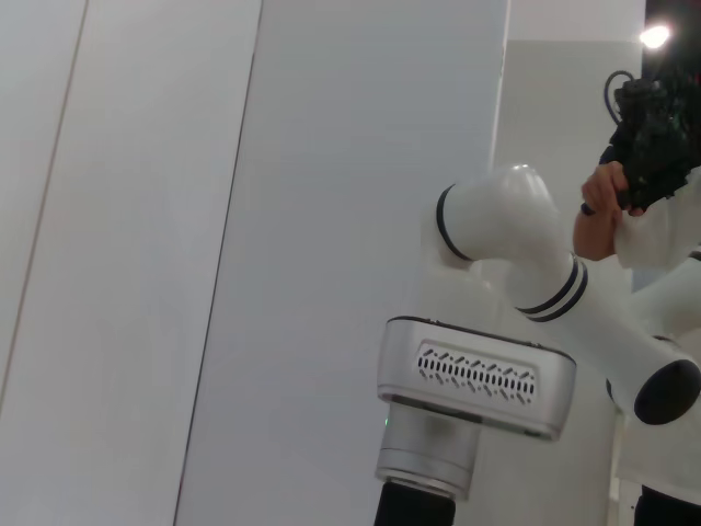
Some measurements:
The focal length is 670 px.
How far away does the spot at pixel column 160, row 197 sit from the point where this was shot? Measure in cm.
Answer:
83 centimetres
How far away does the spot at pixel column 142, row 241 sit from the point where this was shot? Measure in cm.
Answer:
80 centimetres
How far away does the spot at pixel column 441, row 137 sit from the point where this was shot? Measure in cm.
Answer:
100 centimetres
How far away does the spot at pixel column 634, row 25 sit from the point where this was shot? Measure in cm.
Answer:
204 centimetres
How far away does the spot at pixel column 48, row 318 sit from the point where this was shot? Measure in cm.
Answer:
66 centimetres
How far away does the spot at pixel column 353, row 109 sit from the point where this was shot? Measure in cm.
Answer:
103 centimetres
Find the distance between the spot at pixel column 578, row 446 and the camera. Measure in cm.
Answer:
173 centimetres
